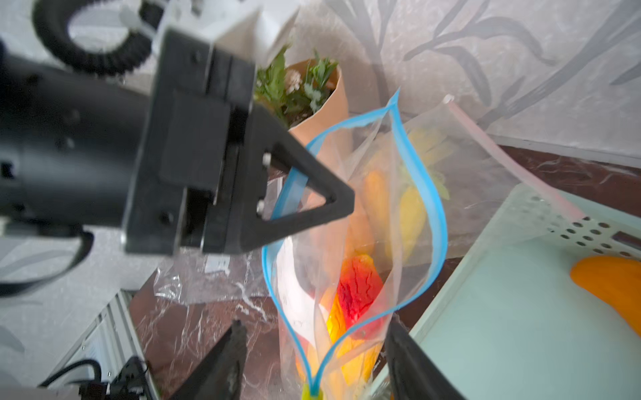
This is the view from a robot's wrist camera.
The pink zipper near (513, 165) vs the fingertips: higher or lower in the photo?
In the photo, the pink zipper near (513, 165) appears higher than the fingertips.
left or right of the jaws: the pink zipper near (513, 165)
Hmm, right.
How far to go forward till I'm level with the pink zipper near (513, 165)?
8.8 inches from the fingertips.
